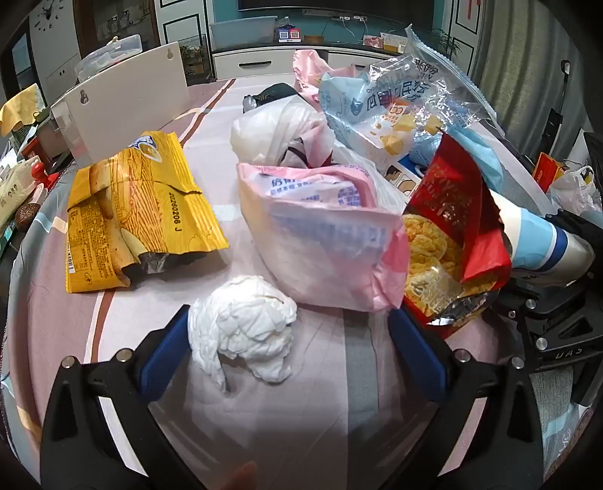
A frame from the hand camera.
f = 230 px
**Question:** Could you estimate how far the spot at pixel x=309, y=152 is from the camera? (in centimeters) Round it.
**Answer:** 12 centimeters.

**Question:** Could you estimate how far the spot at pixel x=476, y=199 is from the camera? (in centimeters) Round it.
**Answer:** 6 centimeters.

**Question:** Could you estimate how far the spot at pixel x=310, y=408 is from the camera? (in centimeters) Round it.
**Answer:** 9 centimeters.

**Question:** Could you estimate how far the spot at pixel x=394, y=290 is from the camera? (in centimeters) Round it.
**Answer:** 8 centimeters.

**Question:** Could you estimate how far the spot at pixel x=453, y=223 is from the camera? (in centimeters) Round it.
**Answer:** 7 centimeters.

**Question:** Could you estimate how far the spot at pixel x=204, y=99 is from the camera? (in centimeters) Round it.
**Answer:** 31 centimeters.

